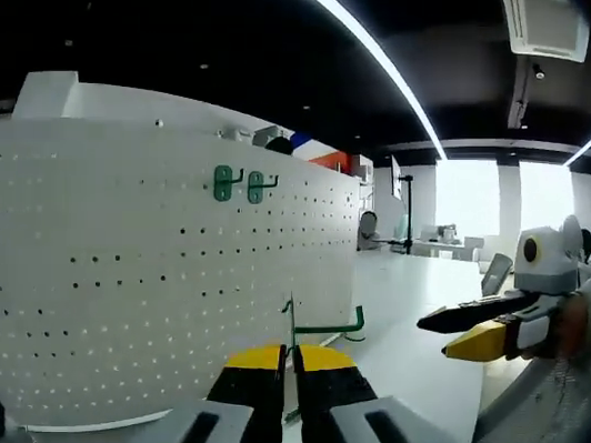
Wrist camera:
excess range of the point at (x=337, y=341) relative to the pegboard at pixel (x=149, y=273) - 27.4 cm
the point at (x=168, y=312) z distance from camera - 22.6 cm
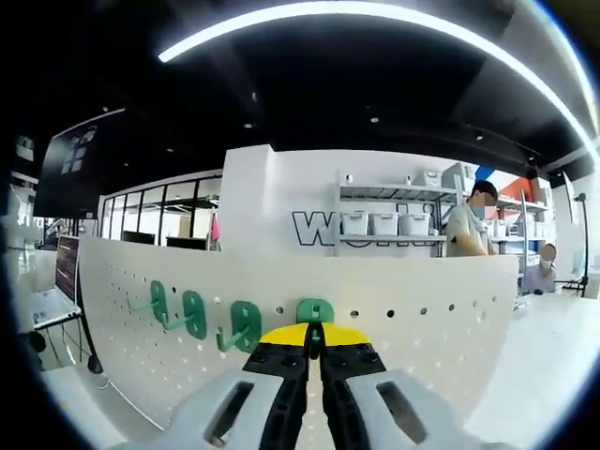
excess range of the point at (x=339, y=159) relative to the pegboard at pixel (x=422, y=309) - 255.4 cm
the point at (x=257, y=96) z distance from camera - 188.2 cm
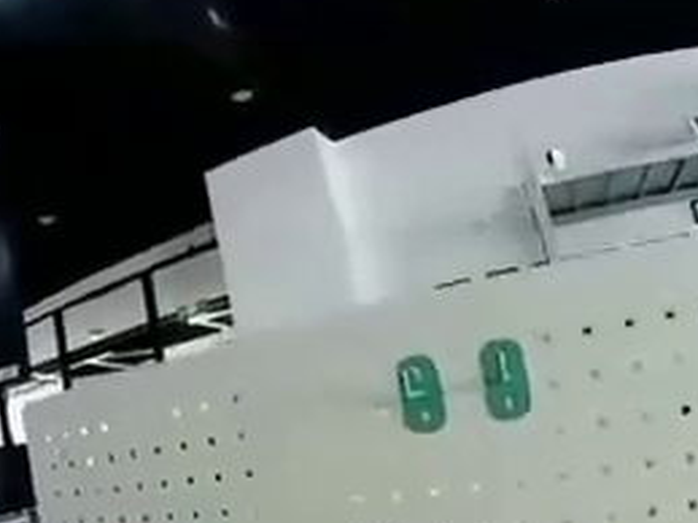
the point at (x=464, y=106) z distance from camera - 296.7 cm
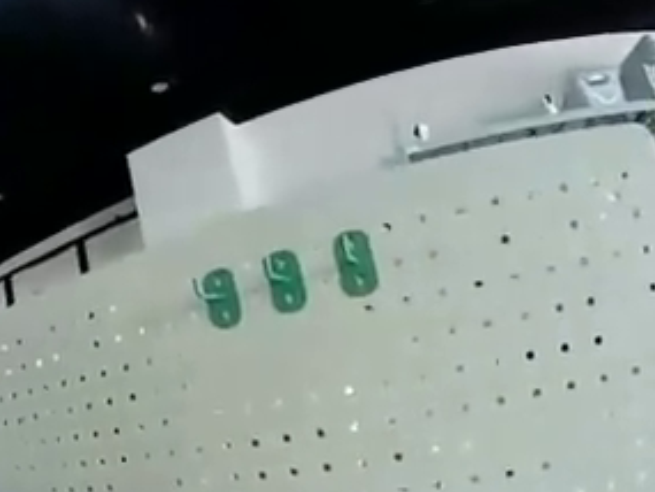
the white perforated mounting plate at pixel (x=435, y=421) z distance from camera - 30.9 cm
